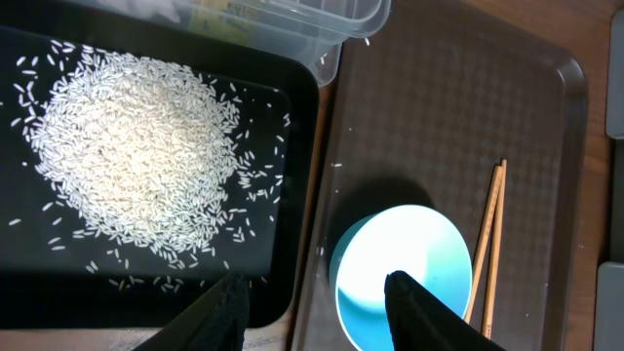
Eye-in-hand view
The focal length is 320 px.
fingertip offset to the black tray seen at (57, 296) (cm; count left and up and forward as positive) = (+17.0, -9.1, +8.0)
